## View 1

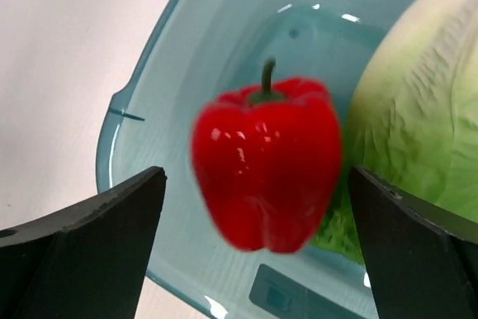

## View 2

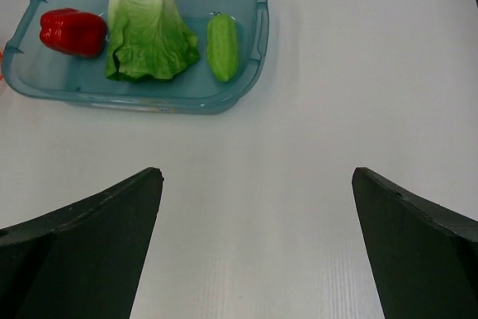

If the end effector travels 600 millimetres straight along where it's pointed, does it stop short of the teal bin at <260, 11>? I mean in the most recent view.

no

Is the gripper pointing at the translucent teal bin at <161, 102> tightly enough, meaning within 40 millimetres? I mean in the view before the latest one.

no

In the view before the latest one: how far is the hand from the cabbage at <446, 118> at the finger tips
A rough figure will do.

I'd put it at 90 millimetres.

